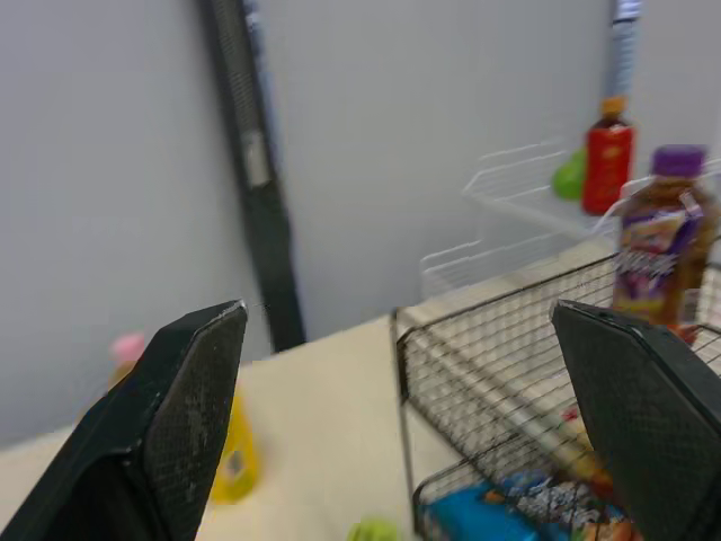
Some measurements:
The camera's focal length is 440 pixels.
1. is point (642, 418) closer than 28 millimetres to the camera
no
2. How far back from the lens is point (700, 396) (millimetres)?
Around 61 millimetres.
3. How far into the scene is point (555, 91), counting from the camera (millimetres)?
832 millimetres.
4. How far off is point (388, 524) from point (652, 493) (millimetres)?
My estimate is 339 millimetres.
